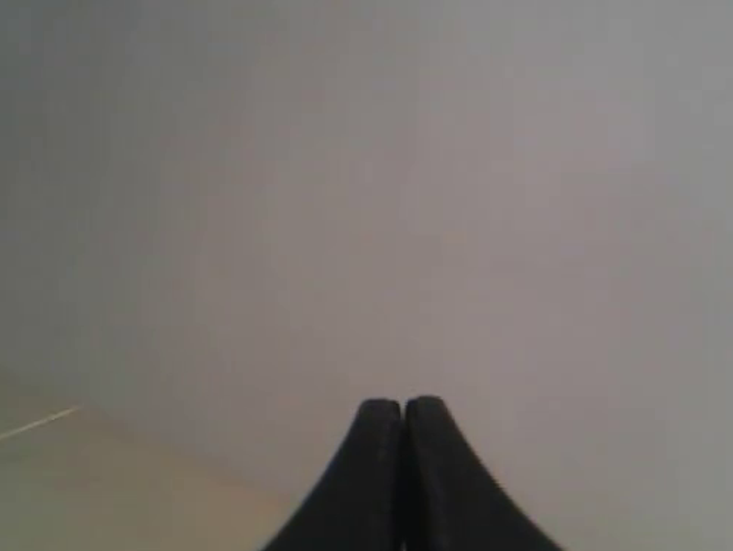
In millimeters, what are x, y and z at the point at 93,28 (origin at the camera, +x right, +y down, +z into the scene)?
(-311, -282, 837)

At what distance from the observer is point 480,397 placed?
0.683m

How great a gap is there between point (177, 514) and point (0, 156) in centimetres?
53.7

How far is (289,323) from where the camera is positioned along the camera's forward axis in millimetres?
794

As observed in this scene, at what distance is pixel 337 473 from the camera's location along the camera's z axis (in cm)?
9.1

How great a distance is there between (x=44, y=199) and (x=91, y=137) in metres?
0.135

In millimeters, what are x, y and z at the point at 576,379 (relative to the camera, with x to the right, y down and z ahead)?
(180, 89, 620)

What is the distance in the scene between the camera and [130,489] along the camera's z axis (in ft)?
2.916

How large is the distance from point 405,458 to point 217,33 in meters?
0.715

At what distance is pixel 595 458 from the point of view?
0.629 m

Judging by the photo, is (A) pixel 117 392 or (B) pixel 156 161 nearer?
(B) pixel 156 161

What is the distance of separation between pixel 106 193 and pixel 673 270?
65.6 centimetres

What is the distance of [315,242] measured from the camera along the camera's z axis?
2.446 ft

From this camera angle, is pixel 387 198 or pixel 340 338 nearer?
pixel 387 198

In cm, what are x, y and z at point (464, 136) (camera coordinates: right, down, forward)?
(8.5, -12.1, 62.3)

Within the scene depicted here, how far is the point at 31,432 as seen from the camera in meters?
1.004

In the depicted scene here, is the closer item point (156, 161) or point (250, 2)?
point (250, 2)

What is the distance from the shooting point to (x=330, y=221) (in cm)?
72.8

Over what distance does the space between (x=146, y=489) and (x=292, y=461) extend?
184 mm

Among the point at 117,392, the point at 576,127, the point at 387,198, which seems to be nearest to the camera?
the point at 576,127

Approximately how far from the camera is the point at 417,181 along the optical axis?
0.661m

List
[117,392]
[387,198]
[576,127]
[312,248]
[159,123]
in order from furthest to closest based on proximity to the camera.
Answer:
[117,392] > [159,123] > [312,248] > [387,198] > [576,127]

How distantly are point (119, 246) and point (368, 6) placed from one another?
44.8cm
